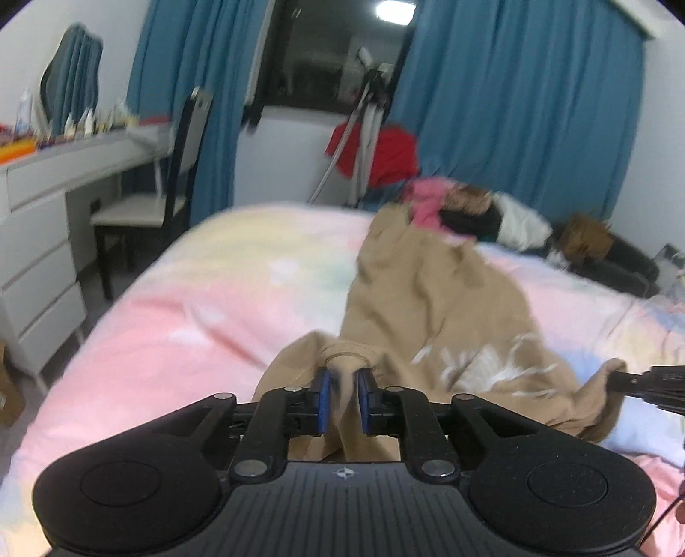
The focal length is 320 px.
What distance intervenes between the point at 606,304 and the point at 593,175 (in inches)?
56.15

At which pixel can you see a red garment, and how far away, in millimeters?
(381, 150), 1189 millimeters

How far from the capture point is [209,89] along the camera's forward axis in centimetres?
123.3

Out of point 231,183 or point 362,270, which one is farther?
point 231,183

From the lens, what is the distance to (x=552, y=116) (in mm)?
1291

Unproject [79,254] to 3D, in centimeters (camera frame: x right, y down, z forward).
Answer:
(-135.0, -22.1, 120.2)

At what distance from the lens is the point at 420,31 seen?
3.608ft

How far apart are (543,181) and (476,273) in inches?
60.26

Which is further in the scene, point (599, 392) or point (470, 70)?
point (470, 70)

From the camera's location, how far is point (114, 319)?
295 mm

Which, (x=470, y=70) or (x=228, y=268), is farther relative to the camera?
(x=470, y=70)

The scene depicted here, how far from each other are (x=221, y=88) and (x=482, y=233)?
4.571 feet

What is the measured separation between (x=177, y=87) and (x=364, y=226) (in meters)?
1.45

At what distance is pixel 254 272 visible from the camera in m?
0.40

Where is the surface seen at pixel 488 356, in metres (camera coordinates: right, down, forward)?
(0.154, 0.063, 0.316)

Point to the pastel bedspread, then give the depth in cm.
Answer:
[205, 308], 32.6 cm

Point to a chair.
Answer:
[162,193]

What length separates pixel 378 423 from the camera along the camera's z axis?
9.8cm

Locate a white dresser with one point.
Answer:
(38, 240)

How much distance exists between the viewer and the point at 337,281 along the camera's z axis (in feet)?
1.39

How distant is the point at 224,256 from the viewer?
426 mm
